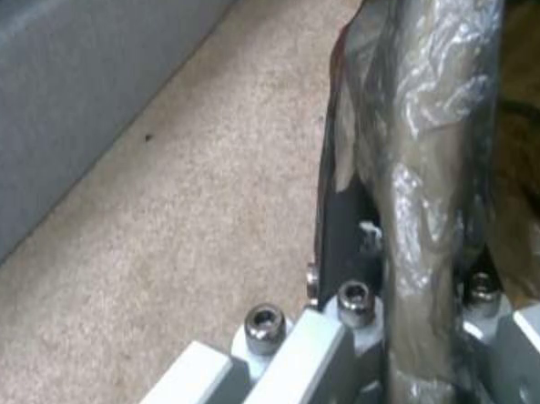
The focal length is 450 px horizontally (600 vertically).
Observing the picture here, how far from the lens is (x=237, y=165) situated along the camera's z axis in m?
0.603

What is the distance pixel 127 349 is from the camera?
475 mm

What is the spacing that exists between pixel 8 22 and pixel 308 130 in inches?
13.82

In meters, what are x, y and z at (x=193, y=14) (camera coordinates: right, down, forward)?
(-0.113, -0.214, 0.691)

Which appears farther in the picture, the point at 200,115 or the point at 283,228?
the point at 200,115

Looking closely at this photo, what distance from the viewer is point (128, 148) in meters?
0.630

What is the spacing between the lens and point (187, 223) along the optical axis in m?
0.560

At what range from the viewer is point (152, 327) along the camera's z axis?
0.488 metres

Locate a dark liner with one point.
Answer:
[441,86]

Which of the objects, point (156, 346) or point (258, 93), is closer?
point (156, 346)

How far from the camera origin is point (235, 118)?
0.649m

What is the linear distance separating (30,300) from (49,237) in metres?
0.066

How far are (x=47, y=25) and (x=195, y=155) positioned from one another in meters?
0.203

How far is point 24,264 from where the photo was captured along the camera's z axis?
1.790 feet

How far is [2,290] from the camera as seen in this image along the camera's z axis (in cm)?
52.9

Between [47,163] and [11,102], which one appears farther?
[47,163]

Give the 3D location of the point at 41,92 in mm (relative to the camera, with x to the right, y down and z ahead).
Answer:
(-242, -89, 511)

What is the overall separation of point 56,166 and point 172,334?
216 mm
